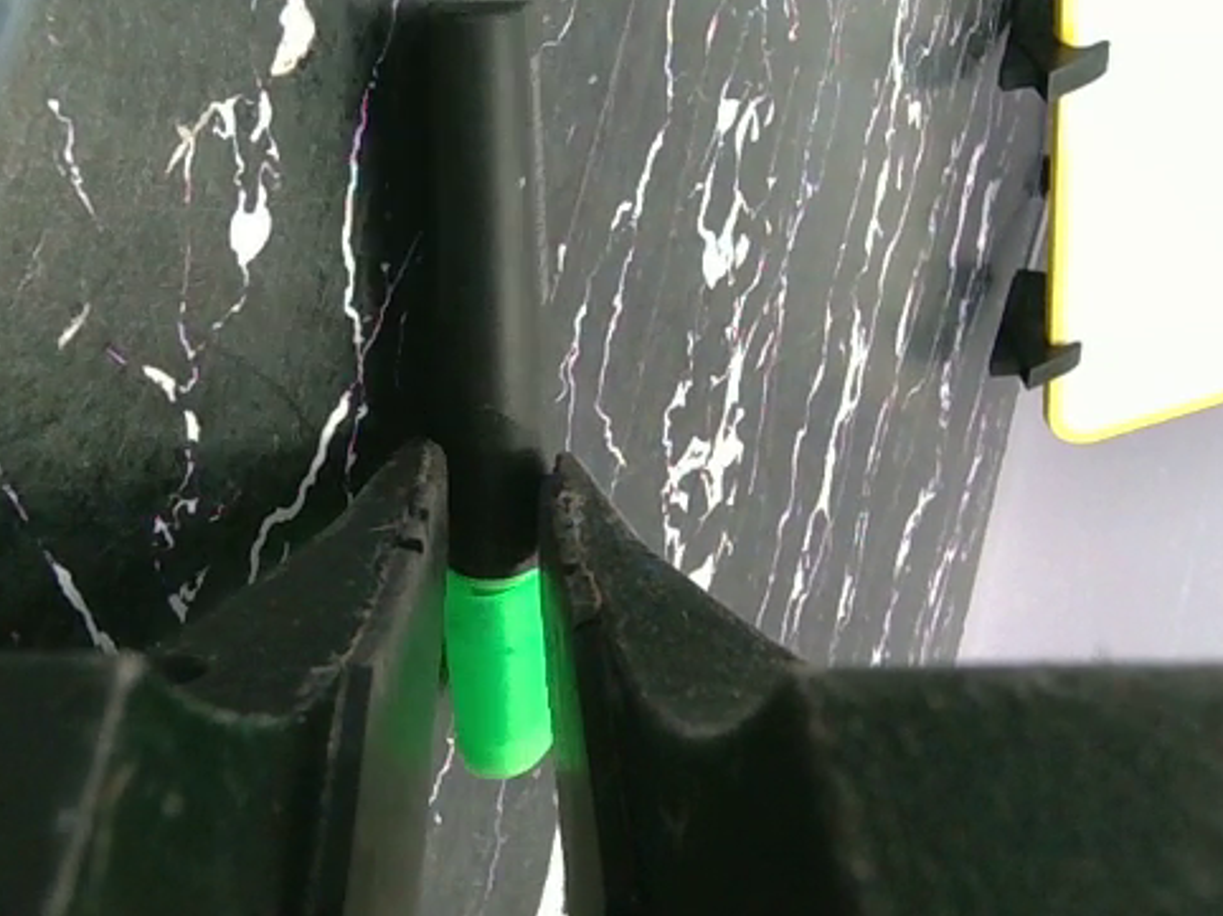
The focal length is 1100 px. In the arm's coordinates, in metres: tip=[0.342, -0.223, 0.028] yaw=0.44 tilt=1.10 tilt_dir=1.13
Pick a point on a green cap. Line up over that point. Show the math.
Green cap: at (490, 610)
Going straight down, the gripper lands at: (487, 473)
Offset right in the image ≈ -0.001 m
Offset up in the image ≈ -0.019 m
Image right, in the arm's axes = (cos(yaw), sin(yaw)) = (cos(0.44), sin(0.44)) = (0.905, 0.426)
Image up, in the arm's axes = (-sin(yaw), cos(yaw)) = (-0.426, 0.905)
Move = offset right × image right + offset up × image up = -0.001 × (0.905, 0.426) + (-0.019) × (-0.426, 0.905) = (0.007, -0.018) m
New position = tip + move = (0.342, -0.223) + (0.007, -0.018) = (0.349, -0.241) m
Distance to move = √(0.007² + (-0.018)²) = 0.019 m
Lined up before the move (within 0.02 m)? 0.019 < 0.02, so yes
